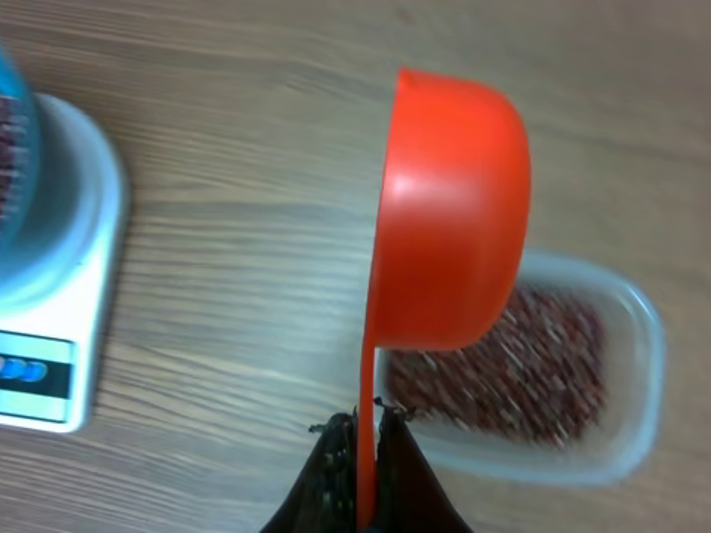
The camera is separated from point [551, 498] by 31.3 cm.
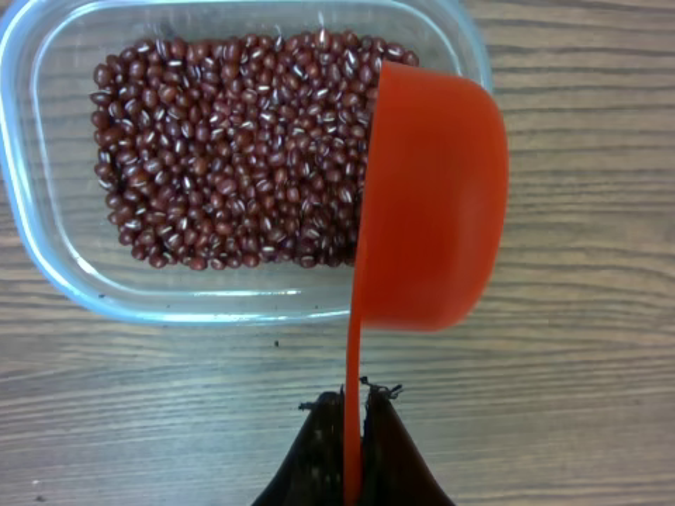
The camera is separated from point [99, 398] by 25.2 cm.
